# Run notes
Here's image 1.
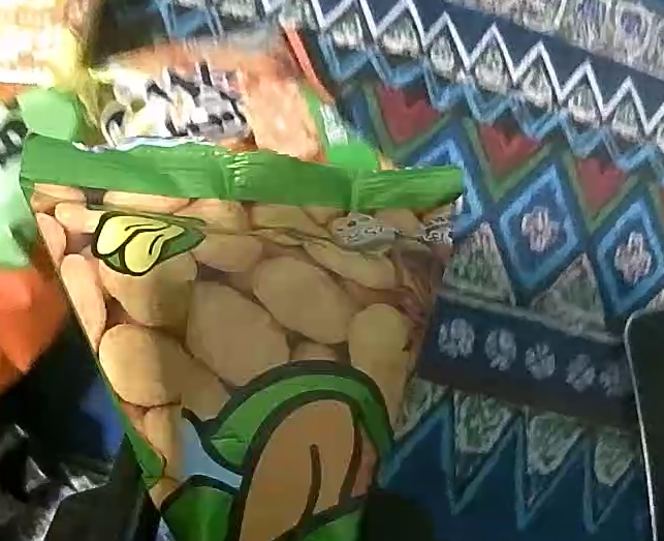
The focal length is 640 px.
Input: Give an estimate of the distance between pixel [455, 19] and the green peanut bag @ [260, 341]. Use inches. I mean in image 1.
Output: 6.3 in
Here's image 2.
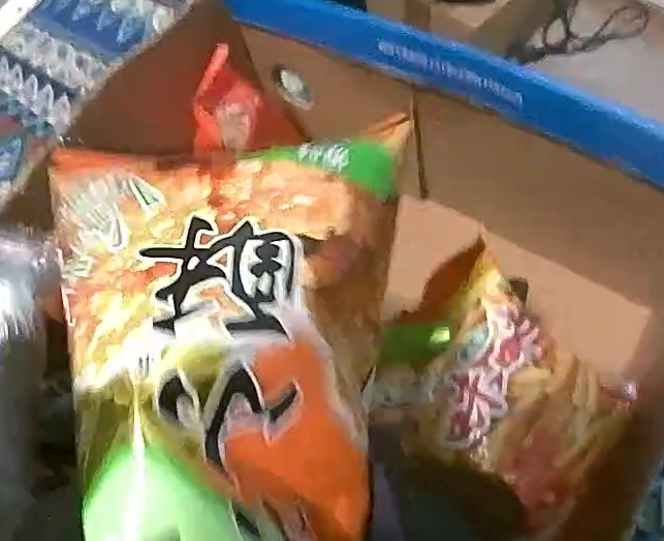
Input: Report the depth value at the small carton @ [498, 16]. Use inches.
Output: 27.4 in
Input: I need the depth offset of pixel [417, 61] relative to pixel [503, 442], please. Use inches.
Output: 2.6 in
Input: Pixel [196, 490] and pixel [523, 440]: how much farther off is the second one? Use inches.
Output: 3.2 in
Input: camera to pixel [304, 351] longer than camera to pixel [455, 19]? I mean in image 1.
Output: no
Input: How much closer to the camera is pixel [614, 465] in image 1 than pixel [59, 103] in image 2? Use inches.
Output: 7.9 in
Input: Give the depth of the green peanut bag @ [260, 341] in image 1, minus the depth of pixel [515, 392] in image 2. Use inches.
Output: -3.2 in
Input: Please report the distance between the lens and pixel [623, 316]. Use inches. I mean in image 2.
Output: 10.7 in
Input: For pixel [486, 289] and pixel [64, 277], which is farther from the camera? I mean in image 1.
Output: pixel [486, 289]
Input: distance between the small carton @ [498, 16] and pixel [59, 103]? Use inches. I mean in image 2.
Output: 20.8 in
